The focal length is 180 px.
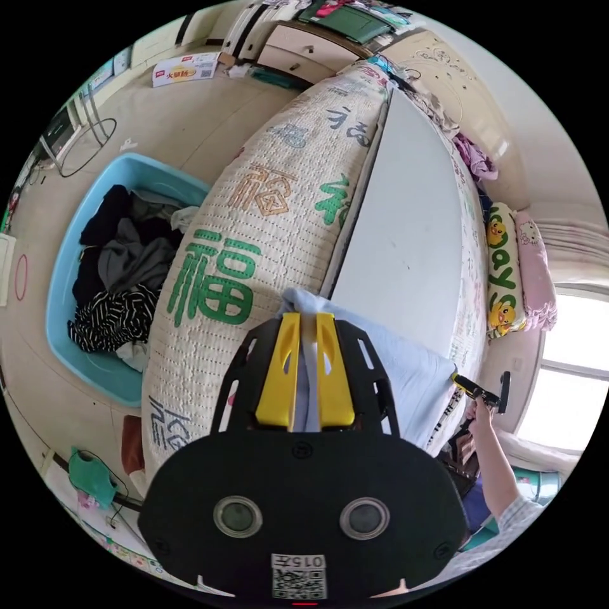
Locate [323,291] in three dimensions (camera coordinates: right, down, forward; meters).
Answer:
(0.018, -0.021, 0.201)

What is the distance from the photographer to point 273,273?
18.2 cm

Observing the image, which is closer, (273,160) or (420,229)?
(273,160)

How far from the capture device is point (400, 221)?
25.0cm

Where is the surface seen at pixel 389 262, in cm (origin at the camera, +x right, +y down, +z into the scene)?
(11.7, -6.8, 23.5)

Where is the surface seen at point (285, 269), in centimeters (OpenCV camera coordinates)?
(-2.4, -4.3, 18.9)

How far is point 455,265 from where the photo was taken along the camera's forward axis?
0.38 meters

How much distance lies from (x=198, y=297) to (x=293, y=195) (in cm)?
15.7

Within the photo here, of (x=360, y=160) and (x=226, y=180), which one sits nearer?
(x=226, y=180)

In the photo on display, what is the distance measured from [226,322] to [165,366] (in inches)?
3.23

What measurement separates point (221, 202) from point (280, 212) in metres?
0.07

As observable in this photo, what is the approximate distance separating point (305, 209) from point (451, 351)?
564 mm

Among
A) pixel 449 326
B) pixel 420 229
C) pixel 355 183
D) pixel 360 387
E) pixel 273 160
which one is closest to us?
pixel 360 387

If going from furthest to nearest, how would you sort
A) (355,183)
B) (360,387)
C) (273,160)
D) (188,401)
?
(355,183)
(273,160)
(188,401)
(360,387)

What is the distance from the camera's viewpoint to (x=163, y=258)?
1.152 feet

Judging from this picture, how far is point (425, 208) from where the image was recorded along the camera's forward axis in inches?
11.80

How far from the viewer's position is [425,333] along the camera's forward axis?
29.6 centimetres

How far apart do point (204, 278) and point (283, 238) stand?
93 mm

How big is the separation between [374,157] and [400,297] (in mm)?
247

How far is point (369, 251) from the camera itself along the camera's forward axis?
21.6cm

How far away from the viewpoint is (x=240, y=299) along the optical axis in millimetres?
166

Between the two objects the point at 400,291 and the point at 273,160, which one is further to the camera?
the point at 400,291

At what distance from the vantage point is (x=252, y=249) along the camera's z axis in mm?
171
